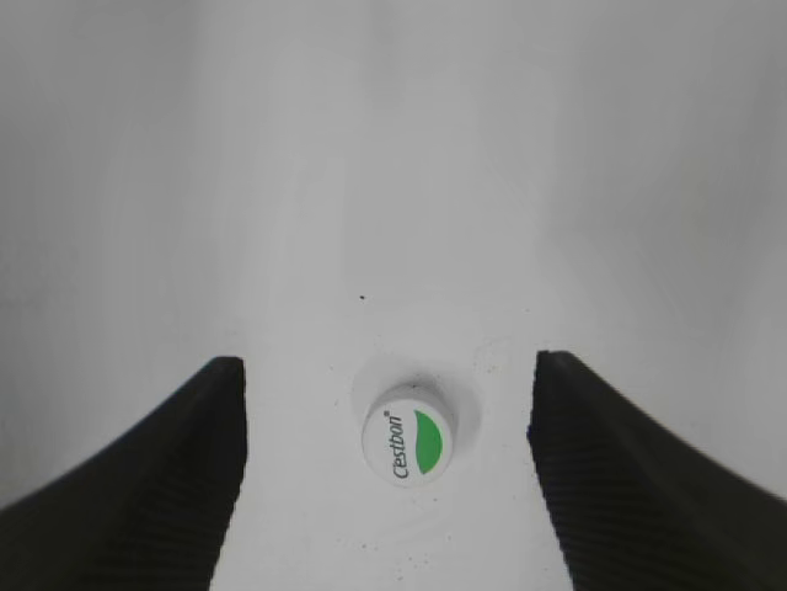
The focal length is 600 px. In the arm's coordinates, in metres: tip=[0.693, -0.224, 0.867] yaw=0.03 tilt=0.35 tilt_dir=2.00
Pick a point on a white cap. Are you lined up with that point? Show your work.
White cap: at (408, 437)
Going straight down, the gripper lands at: (420, 321)
Offset right in the picture ≈ -0.004 m
Offset up in the picture ≈ -0.037 m
Picture right, in the arm's axes = (cos(yaw), sin(yaw)) = (cos(0.03), sin(0.03)) = (1.000, 0.030)
Picture up, in the arm's axes = (-sin(yaw), cos(yaw)) = (-0.030, 1.000)
Move = offset right × picture right + offset up × picture up = -0.004 × (1.000, 0.030) + (-0.037) × (-0.030, 1.000) = (-0.003, -0.037) m
Goal = tip + move = (0.693, -0.224) + (-0.003, -0.037) = (0.690, -0.261) m
Distance to move = √((-0.003)² + (-0.037)²) = 0.037 m
Lined up (within 0.02 m)? 0.037 ≥ 0.02, so no
